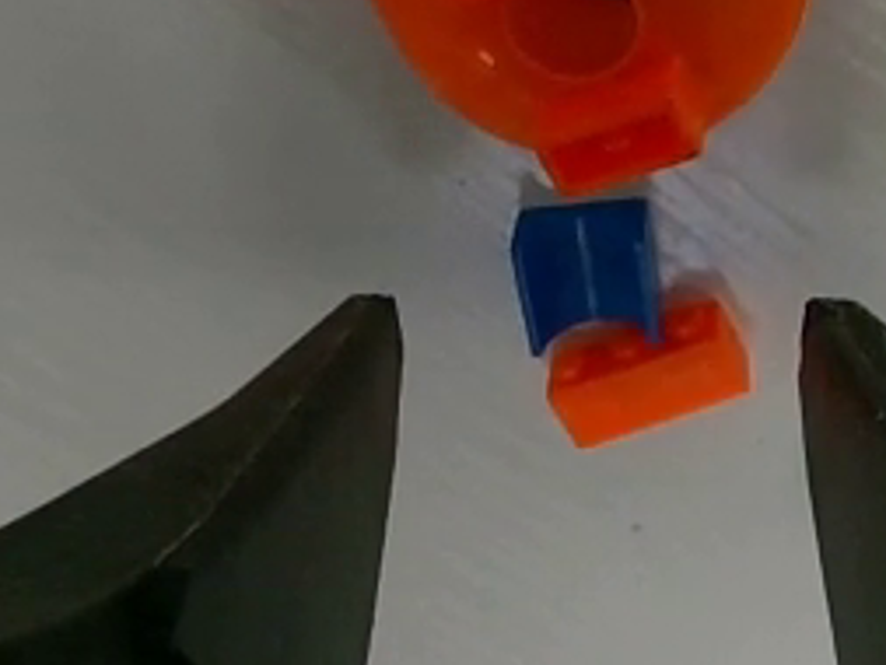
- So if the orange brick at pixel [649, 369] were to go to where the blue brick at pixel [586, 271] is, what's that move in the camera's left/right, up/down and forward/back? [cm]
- 0.8 centimeters left, 1.2 centimeters up, 0.3 centimeters back
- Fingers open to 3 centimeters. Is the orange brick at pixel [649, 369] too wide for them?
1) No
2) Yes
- 1
